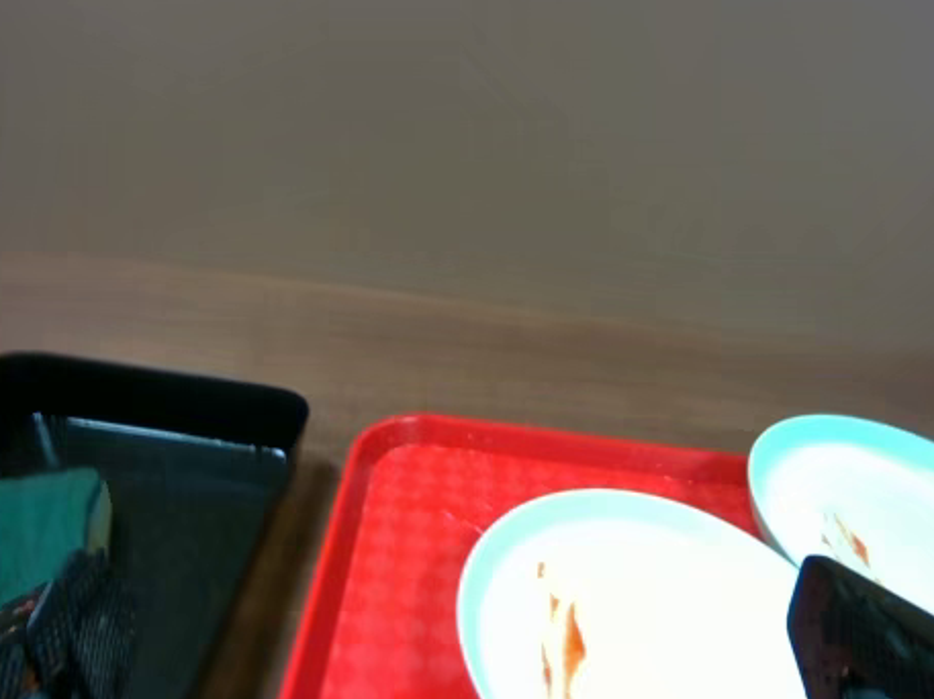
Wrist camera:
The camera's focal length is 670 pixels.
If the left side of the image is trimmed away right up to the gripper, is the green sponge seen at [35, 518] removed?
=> Yes.
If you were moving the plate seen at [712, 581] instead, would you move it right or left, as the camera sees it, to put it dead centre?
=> Left.
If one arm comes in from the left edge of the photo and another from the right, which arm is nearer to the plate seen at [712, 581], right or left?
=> Right.
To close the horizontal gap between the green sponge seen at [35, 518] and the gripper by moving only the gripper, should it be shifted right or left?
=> Left.
